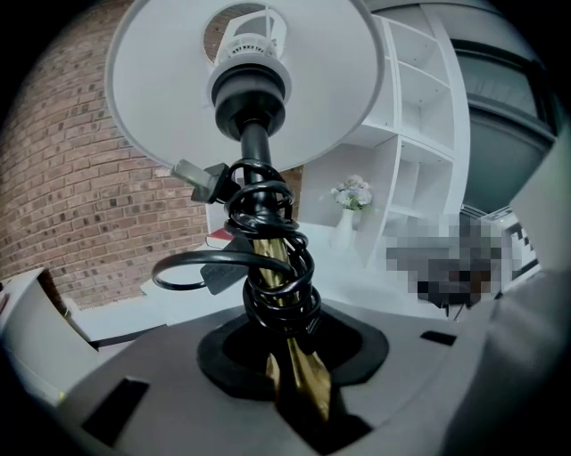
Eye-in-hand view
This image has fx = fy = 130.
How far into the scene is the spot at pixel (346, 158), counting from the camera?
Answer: 33.8 in
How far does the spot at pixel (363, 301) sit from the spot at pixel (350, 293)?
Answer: 1.9 in
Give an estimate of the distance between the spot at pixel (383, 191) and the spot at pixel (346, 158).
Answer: 23.3 in
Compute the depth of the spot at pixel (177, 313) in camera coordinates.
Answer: 10.3 in
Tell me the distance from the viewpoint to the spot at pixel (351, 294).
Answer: 14.6 in
